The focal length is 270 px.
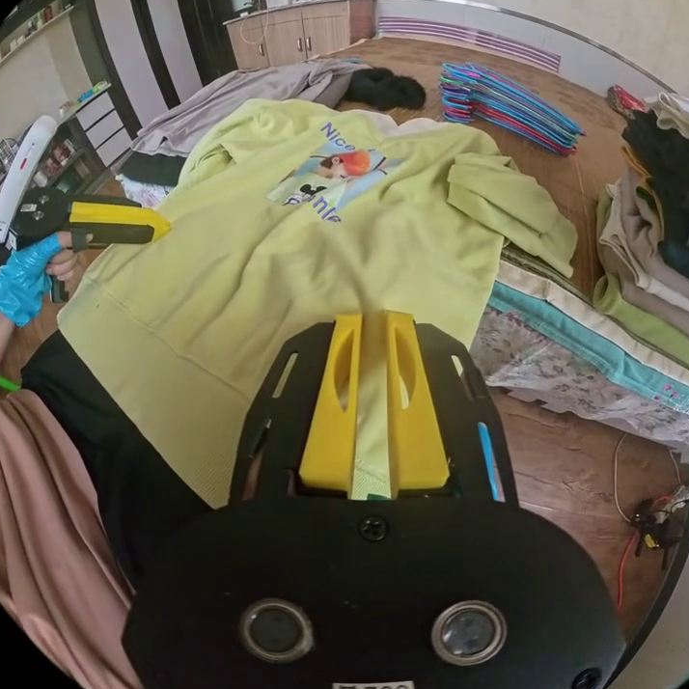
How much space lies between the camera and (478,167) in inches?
13.21

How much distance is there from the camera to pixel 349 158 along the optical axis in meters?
0.418

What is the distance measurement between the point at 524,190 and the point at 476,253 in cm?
14.0

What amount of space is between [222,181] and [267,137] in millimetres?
192

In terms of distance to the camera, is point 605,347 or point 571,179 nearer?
point 605,347

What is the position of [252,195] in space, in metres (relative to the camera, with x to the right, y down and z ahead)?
(-0.157, -0.239, 0.389)

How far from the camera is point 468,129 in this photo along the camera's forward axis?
0.425 m

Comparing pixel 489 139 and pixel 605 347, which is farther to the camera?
pixel 489 139

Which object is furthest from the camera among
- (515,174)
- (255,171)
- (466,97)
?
(466,97)

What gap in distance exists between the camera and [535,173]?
1.529 feet

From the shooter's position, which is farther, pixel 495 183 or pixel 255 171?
pixel 255 171

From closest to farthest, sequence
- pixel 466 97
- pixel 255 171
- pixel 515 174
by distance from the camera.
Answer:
pixel 515 174 → pixel 255 171 → pixel 466 97

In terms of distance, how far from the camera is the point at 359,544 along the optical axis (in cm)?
4.6

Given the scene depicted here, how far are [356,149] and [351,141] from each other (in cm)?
3.0

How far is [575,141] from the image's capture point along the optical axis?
403 mm

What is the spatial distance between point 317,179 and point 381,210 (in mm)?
132

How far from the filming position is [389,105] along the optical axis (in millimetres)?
603

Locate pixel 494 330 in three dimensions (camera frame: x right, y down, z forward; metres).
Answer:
(0.295, -0.024, 0.479)

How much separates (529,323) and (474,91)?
2.204ft

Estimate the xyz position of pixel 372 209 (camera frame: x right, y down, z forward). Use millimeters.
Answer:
(39, -203, 374)

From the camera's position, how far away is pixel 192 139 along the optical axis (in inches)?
22.27

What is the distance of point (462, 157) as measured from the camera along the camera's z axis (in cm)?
35.6

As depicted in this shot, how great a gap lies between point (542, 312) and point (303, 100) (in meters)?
0.719
